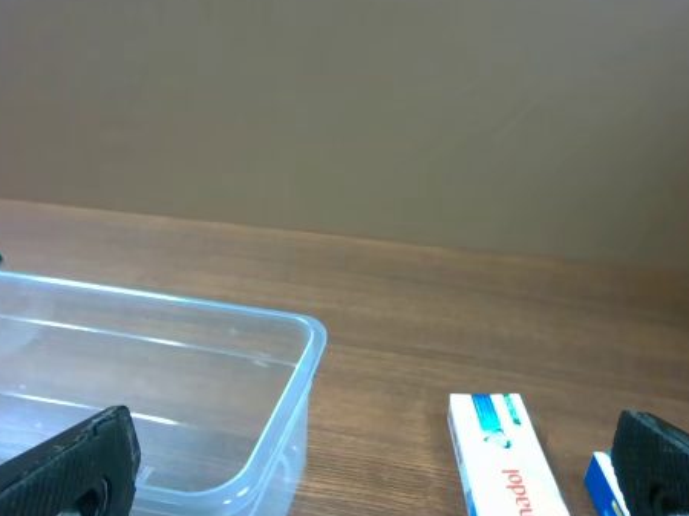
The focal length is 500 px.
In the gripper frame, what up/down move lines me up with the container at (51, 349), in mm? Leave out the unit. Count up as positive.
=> -125
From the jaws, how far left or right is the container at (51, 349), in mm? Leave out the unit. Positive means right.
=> -226
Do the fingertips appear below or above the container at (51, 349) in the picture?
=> below
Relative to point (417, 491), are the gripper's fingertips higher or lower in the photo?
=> higher
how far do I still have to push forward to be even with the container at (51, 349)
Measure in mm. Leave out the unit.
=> 198
